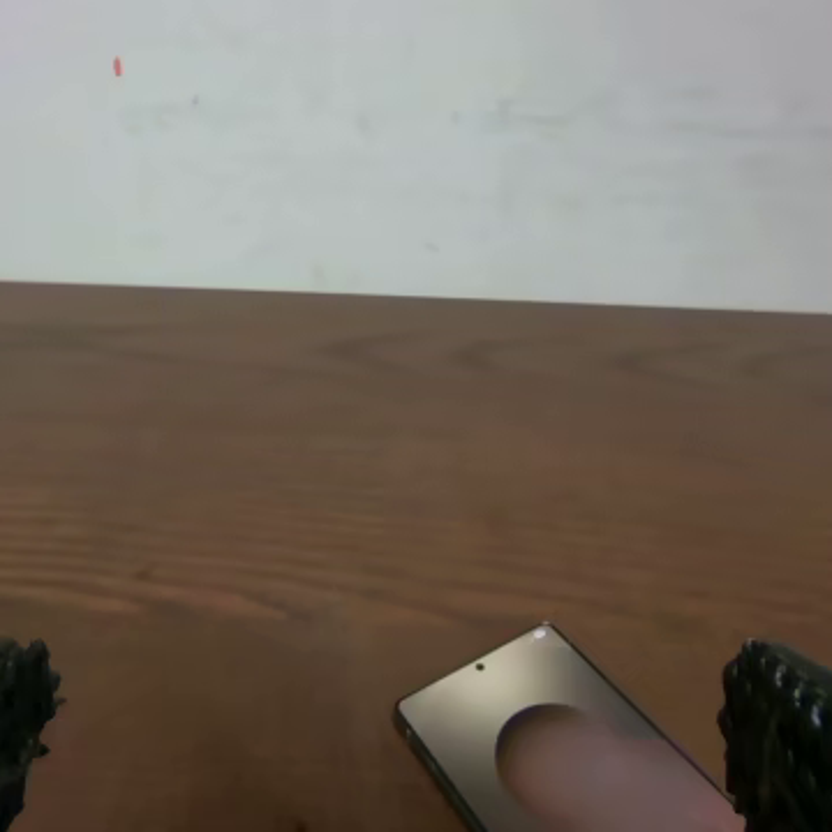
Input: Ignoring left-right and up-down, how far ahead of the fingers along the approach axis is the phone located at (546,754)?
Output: 11.1 cm
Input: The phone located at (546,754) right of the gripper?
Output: yep
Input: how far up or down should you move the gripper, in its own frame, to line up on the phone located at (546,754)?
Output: down by 14.7 cm
